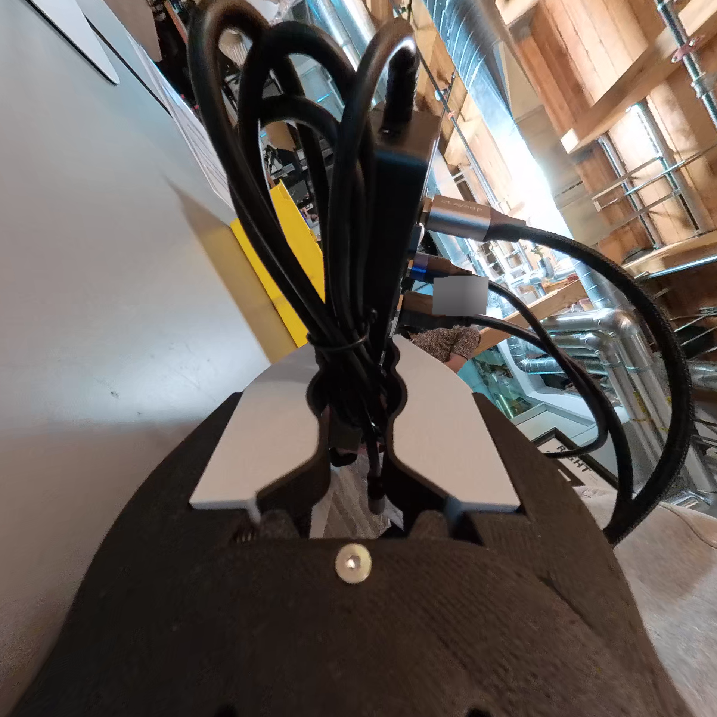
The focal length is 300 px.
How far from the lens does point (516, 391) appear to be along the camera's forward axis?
4.98m

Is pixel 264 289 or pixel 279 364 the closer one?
pixel 279 364

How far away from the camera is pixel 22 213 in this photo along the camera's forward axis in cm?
13.4

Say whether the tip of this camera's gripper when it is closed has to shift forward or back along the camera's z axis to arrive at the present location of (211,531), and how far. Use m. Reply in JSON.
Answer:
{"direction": "back", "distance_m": 0.086}

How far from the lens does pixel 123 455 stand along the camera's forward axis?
121mm

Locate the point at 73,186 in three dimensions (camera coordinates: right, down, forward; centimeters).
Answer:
(-16.6, -10.0, 17.5)

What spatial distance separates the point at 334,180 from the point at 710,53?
3.31 m

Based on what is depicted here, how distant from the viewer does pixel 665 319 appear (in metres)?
0.10

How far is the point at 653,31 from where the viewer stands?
199.7cm

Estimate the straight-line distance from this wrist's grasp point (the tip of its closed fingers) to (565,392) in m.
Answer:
4.57

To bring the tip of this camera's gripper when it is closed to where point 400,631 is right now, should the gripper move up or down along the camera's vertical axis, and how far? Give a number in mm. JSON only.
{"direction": "down", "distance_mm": 47}

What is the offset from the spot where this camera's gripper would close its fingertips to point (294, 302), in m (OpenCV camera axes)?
(-0.017, -0.008, -0.057)

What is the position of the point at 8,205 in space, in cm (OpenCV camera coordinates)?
(-15.1, -6.6, 13.0)

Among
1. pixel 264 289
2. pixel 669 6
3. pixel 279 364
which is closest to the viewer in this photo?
pixel 279 364

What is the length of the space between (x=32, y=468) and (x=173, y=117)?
1.989ft

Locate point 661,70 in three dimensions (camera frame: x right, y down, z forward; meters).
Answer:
(1.895, -1.804, 1.881)

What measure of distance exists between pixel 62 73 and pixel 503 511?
0.39 m

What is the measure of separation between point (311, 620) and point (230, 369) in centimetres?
22.0

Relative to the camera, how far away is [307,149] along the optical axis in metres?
0.08

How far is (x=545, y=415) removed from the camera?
12.853 ft

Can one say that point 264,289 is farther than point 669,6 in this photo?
No

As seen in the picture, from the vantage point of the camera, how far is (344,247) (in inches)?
3.19

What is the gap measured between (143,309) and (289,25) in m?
0.17

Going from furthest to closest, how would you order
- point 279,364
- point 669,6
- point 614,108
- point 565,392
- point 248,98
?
point 565,392
point 614,108
point 669,6
point 279,364
point 248,98

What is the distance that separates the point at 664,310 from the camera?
2.88m

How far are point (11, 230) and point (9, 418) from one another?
0.09 meters

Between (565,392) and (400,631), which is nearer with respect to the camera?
(400,631)
